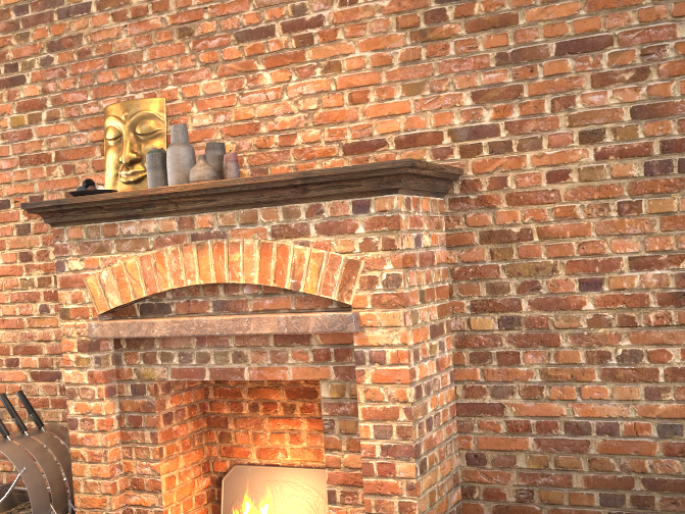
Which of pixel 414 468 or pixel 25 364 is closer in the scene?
pixel 414 468

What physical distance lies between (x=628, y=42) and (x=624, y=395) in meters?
1.45

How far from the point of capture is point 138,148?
4729 mm

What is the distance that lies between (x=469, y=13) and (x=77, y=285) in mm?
2204

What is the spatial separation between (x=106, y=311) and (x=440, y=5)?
2.08m

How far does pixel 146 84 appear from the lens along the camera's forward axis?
478 centimetres

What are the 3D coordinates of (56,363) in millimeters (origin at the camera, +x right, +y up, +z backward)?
(-1625, -607, -5109)

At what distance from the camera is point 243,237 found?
3917 millimetres

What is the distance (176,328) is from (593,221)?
1866mm

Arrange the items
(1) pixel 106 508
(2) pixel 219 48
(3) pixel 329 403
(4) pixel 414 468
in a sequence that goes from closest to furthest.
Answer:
(4) pixel 414 468 → (3) pixel 329 403 → (1) pixel 106 508 → (2) pixel 219 48

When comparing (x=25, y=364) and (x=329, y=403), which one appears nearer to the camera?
(x=329, y=403)

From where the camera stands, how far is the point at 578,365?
3856 millimetres

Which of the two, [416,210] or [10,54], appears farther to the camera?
[10,54]

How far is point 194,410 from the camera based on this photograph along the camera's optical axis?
14.9 feet

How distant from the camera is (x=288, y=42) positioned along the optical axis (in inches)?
174

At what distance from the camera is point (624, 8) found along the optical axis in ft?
12.3

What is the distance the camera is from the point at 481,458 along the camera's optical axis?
4.05 meters

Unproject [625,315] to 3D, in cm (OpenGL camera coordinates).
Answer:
(118, -25, -377)

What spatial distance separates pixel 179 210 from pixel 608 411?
205 cm

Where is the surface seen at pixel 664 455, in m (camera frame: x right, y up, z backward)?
(1.33, -0.82, -3.71)

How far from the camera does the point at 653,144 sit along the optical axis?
3.71 metres

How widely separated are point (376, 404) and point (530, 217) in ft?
3.46

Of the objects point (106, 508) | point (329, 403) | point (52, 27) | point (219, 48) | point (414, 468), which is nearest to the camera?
point (414, 468)
